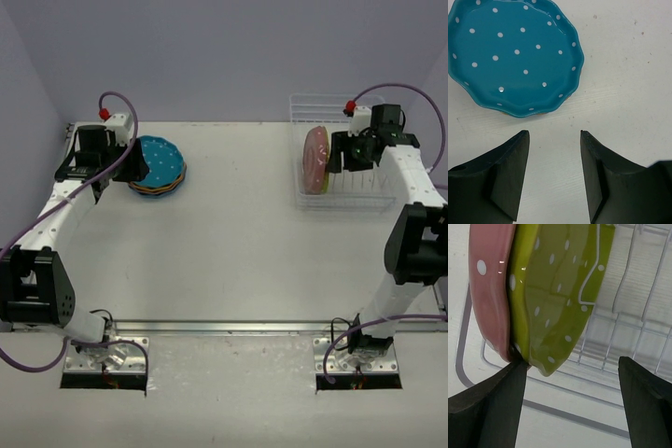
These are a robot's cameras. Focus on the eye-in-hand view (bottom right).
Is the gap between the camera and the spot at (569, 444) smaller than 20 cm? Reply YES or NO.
NO
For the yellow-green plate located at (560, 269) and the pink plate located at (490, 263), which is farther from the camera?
The yellow-green plate.
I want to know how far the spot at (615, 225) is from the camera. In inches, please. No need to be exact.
That's 10 in.
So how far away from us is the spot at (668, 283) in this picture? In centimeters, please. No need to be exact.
About 27 cm from the camera.
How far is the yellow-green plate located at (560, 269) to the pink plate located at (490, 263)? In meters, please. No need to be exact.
Straight line: 0.07 m.
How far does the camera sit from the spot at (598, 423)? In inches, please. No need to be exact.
That's 13 in.
